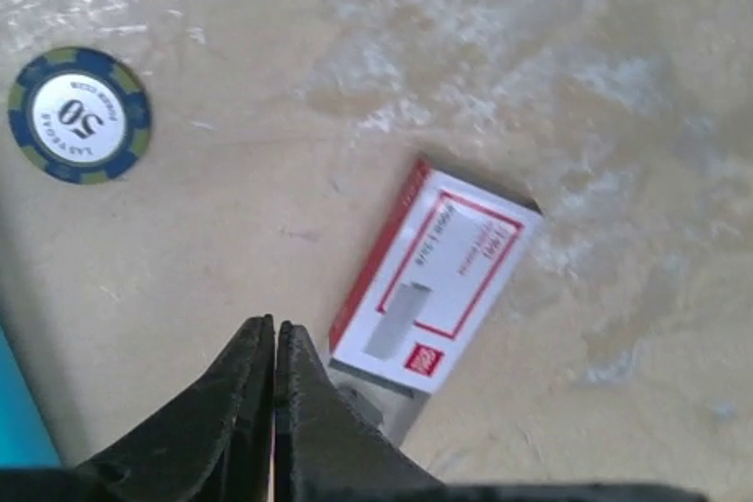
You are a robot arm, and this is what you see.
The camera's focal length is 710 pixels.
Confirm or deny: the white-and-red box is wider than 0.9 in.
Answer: Yes.
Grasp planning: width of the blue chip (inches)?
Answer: 1.6 in.
